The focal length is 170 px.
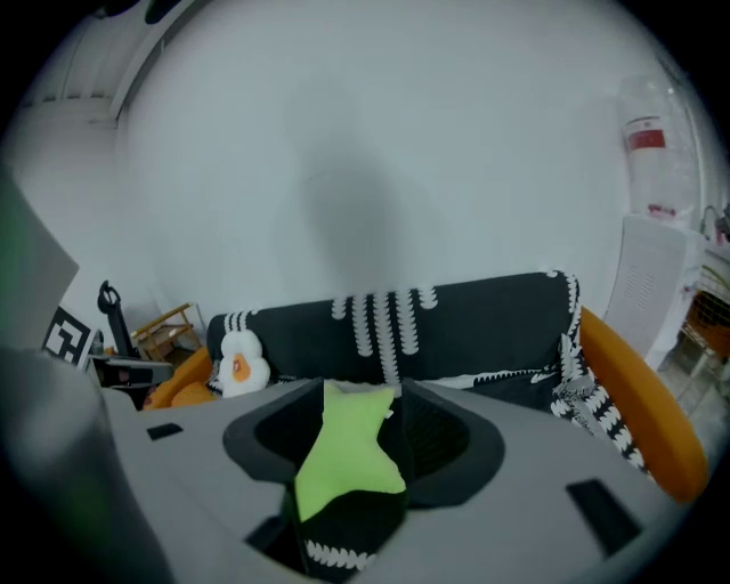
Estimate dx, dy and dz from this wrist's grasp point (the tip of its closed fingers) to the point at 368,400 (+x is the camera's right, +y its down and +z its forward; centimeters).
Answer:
(2.1, 19.4, 26.4)

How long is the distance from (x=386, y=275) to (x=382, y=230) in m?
0.124

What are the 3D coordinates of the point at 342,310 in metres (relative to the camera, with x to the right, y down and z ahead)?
(-0.060, 0.045, 0.508)

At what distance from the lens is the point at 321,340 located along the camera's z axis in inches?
21.11

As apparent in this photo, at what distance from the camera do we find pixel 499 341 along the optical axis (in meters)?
0.400

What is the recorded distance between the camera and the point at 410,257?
45.0 cm

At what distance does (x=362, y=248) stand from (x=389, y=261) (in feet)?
0.276

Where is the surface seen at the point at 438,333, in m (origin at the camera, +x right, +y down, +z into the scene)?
(0.202, 0.102, 0.438)

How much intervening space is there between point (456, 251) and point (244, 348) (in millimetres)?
781

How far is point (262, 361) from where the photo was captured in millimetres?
584

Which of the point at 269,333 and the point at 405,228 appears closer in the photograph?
the point at 405,228

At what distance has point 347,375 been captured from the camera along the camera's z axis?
21.38 inches

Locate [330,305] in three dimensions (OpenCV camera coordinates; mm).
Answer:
(-102, 30, 529)

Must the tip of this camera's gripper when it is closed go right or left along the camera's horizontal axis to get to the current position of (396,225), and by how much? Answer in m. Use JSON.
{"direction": "right", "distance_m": 0.092}

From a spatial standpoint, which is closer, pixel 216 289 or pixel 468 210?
pixel 468 210

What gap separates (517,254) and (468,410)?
20.47 inches

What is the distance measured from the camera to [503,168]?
29.9 cm

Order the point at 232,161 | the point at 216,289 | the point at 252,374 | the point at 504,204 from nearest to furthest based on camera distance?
the point at 504,204, the point at 232,161, the point at 252,374, the point at 216,289

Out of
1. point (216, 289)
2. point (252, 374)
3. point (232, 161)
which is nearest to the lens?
point (232, 161)

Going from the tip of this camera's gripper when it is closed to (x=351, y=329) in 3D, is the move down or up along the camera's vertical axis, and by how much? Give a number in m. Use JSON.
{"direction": "down", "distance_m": 0.045}

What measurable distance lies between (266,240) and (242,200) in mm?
164

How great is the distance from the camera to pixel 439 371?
460mm

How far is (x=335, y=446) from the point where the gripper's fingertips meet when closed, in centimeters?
29.4

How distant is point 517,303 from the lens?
1.235 ft

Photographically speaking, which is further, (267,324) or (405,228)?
(267,324)

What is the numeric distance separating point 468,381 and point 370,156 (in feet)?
2.188

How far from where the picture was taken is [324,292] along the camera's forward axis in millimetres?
554
